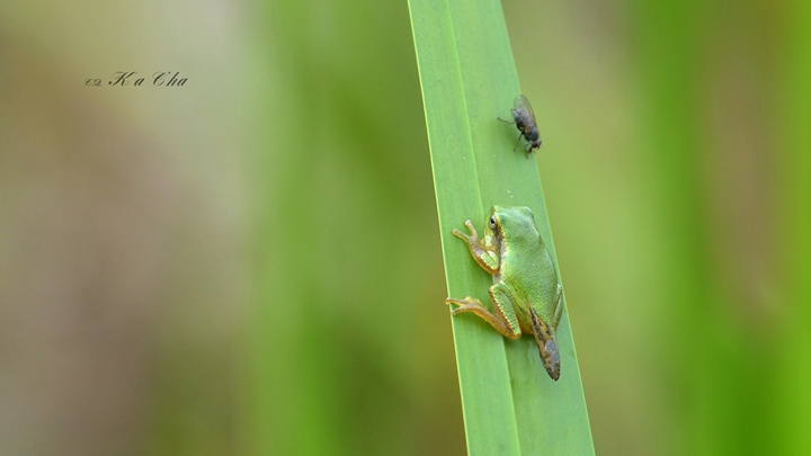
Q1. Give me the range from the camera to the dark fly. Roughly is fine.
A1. 7 cm.

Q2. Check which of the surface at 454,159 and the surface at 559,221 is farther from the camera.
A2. the surface at 559,221

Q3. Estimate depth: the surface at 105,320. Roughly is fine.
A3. It's roughly 9 cm from the lens.

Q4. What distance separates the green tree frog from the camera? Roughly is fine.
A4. Around 7 cm.

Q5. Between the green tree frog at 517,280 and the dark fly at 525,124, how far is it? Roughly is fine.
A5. roughly 2 cm

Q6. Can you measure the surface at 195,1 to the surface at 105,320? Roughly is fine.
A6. Around 5 cm, point to point.

